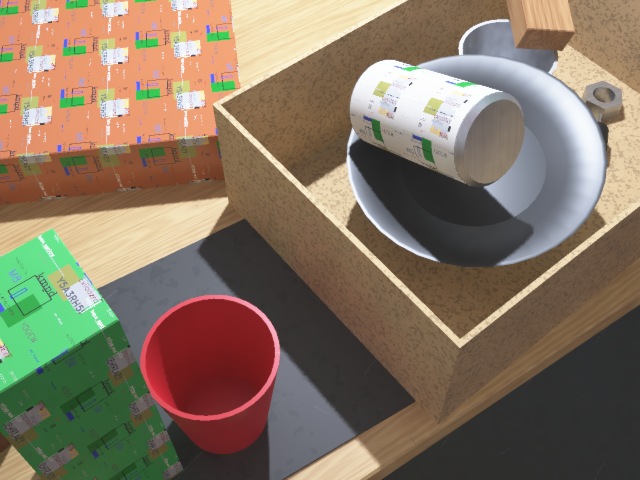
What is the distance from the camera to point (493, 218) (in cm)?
60.7

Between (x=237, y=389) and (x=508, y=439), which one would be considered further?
(x=508, y=439)

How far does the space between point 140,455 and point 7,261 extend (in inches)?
6.38

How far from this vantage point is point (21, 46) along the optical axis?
0.725 metres

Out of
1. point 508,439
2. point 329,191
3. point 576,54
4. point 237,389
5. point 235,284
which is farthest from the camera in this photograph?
point 508,439

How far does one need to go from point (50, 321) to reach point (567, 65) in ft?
1.919

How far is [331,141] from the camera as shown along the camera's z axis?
731 millimetres

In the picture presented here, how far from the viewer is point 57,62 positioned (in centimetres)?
71.3

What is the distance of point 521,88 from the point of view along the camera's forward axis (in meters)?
0.651

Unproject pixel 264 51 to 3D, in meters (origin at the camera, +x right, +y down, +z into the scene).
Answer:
(-0.055, -0.188, 0.805)

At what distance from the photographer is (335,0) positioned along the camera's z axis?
84.9 cm

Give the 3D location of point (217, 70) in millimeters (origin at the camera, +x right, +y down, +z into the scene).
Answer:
(-90, -148, 706)

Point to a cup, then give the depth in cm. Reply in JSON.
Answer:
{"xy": [213, 370], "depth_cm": 58.8}

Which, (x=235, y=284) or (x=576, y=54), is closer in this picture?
(x=235, y=284)

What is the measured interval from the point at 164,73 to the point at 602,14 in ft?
1.331

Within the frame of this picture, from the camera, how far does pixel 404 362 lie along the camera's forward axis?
1.856 ft

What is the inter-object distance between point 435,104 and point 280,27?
13.03 inches

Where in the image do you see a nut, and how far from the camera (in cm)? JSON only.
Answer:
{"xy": [604, 95], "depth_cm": 75.3}

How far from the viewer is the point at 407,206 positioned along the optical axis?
2.021 ft
